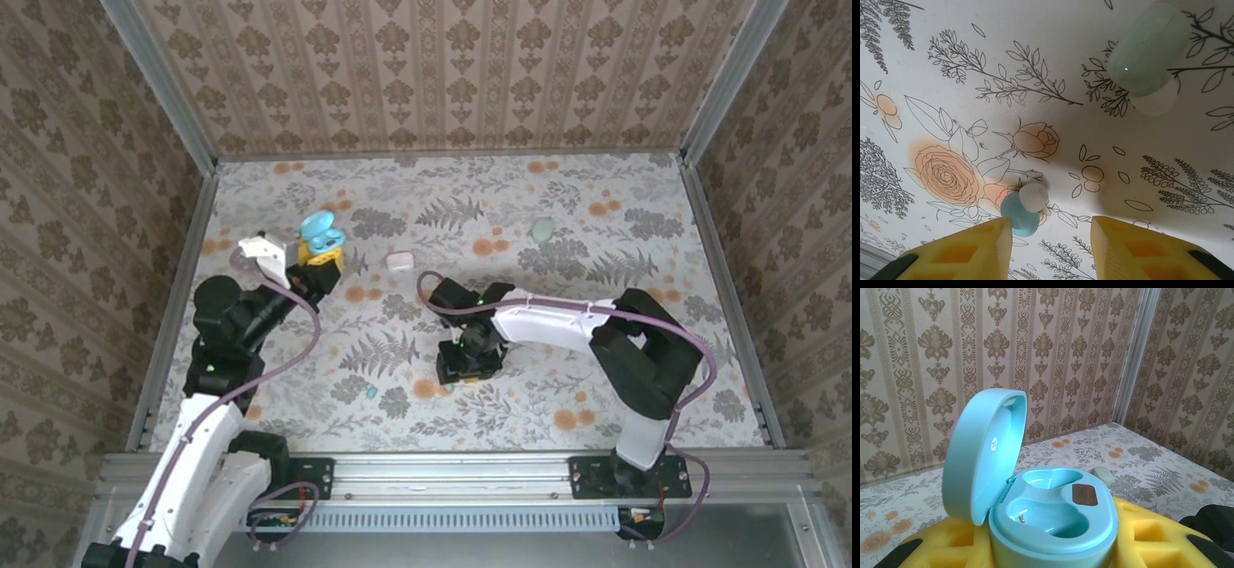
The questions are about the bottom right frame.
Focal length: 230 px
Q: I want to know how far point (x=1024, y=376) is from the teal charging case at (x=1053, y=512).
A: about 61.5 cm
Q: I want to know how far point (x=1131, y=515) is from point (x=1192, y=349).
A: about 84.8 cm
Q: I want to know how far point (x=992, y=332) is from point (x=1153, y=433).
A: about 70.1 cm
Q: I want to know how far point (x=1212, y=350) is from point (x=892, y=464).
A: about 95.1 cm
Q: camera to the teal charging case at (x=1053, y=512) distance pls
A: about 7.2 cm
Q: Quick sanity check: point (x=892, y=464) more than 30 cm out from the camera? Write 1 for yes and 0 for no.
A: 1
